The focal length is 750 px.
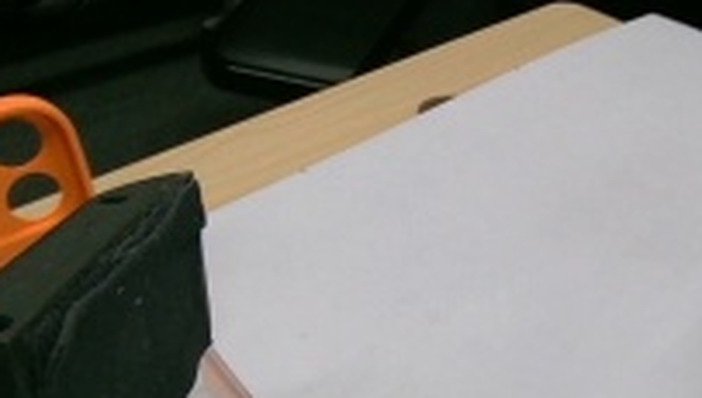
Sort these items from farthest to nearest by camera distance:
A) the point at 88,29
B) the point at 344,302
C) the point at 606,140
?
1. the point at 88,29
2. the point at 606,140
3. the point at 344,302

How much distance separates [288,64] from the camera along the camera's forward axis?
103.6 cm

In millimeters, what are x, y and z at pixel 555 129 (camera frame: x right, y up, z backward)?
(142, 48, -510)

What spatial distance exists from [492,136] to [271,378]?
237 millimetres

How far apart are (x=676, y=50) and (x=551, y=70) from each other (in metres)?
0.126

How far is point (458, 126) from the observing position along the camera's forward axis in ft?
1.683

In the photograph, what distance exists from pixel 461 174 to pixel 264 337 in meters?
0.170

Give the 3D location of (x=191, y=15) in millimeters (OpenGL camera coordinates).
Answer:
(-417, 492, -2116)

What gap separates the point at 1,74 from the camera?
1.860 m

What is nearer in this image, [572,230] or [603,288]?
[603,288]

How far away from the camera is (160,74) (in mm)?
1871

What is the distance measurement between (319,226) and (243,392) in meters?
0.185

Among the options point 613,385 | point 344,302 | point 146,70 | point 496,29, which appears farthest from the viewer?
point 146,70

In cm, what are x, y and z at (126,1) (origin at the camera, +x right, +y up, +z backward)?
(-60.3, 54.0, -218.3)

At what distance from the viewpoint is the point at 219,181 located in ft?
1.648

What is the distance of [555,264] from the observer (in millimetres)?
404

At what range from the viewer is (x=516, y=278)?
0.395 m

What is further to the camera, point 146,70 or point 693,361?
point 146,70

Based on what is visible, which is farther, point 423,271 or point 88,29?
point 88,29

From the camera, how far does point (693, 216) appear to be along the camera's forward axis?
434 mm

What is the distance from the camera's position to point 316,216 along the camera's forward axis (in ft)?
1.446

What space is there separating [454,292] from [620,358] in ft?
0.297

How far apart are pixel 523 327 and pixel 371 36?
0.773m
